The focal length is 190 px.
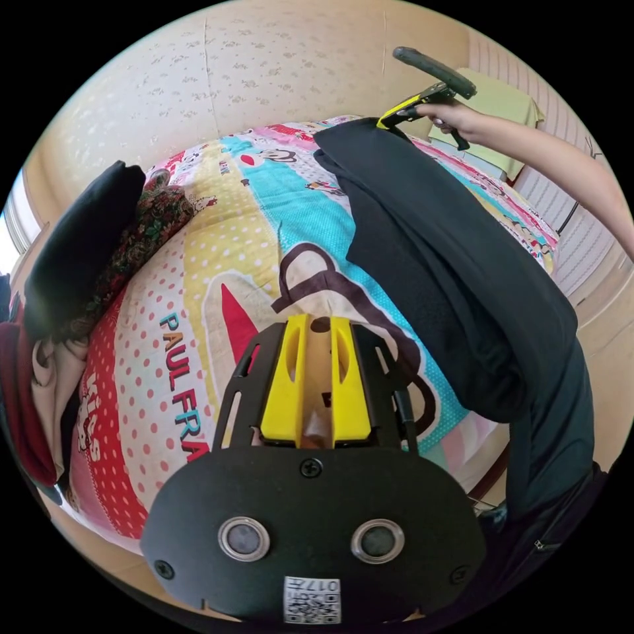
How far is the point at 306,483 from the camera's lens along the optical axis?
0.137ft

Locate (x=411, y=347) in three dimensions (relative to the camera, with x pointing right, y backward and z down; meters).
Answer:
(0.074, -0.142, 0.019)

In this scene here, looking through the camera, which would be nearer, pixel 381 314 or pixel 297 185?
pixel 381 314

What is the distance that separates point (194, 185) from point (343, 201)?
13.46 inches

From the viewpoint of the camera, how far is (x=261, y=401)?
0.07m

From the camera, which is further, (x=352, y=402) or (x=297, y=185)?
(x=297, y=185)

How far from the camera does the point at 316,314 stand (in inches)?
5.88

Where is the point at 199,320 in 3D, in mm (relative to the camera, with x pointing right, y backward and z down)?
(-107, -144, -3)

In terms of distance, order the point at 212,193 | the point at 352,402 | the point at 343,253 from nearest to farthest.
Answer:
1. the point at 352,402
2. the point at 343,253
3. the point at 212,193

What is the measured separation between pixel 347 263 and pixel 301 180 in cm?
25.3

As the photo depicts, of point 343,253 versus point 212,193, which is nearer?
point 343,253

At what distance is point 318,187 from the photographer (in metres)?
0.28

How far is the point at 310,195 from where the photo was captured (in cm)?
26.0

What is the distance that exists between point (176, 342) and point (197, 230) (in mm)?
174

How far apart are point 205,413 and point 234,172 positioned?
1.546ft

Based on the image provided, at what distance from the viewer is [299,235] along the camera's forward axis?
19.8 centimetres

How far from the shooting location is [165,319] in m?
0.14

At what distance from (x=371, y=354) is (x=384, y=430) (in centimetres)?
4.1

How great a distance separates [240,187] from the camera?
275 millimetres

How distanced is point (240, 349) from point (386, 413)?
0.363ft

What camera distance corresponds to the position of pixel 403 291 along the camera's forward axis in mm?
154

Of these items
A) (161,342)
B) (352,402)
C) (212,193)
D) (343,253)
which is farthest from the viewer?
(212,193)

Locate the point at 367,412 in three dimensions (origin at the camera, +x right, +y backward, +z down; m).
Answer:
(0.019, -0.068, 0.035)
